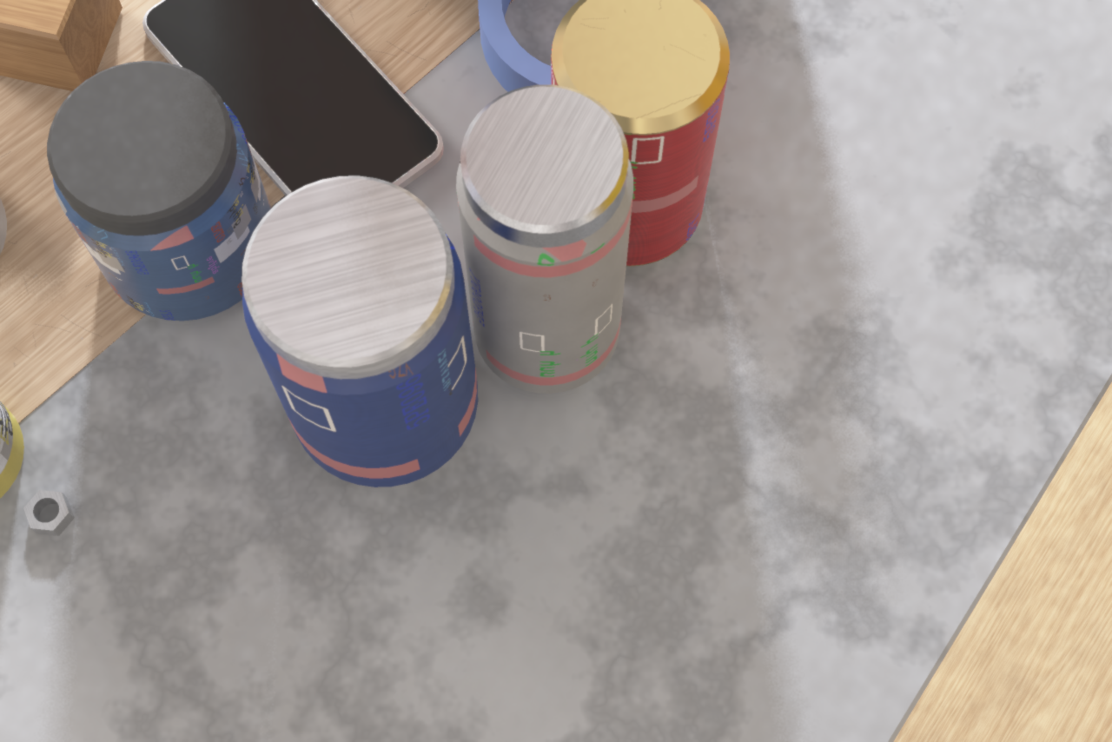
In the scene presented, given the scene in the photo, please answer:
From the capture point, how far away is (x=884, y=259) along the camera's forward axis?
69.8 cm

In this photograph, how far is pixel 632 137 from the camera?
589 mm

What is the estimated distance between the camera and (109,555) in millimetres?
651

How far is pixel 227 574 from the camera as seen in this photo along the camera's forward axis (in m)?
0.648

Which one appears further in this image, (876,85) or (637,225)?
(876,85)

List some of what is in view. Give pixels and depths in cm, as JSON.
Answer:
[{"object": "phone", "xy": [298, 89], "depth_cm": 71.8}, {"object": "jar", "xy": [158, 187], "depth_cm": 60.4}]

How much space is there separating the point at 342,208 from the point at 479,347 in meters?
0.129

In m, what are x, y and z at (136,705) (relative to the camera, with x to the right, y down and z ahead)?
(-0.163, 0.130, 0.629)

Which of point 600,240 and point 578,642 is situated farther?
point 578,642

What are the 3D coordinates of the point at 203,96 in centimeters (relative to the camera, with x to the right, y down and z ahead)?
(-13.5, -10.5, 61.8)

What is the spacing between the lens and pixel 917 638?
2.095ft

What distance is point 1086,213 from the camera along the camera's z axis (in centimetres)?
70.6

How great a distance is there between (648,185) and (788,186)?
0.360 feet

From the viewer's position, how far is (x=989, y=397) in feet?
2.215

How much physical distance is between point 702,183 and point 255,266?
0.197 meters

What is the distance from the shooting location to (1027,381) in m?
0.678

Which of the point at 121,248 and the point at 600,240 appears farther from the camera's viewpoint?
the point at 121,248

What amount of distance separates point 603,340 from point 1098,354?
21.4 cm
